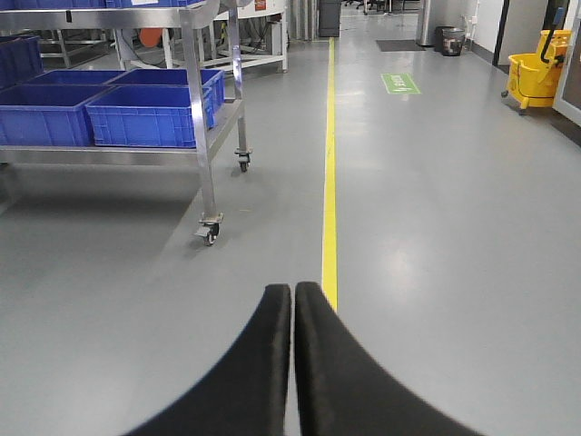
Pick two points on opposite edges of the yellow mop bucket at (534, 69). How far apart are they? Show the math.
Real size ≈ 35.4 cm
Edge pixels: (510, 64), (560, 76)
Size in the image = √((560 − 510)² + (76 − 64)²) = 51 px
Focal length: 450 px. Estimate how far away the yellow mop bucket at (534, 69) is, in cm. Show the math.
Distance = focal length × real size / size in the image = 450 × 35.4 / 51 = 312.4 cm
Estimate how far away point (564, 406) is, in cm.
114.3
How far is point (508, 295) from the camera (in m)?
1.52
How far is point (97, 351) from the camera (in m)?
1.34
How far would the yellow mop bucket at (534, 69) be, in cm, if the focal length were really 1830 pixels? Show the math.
Distance = focal length × real size / size in the image = 1830 × 35.4 / 51 = 1270.2 cm
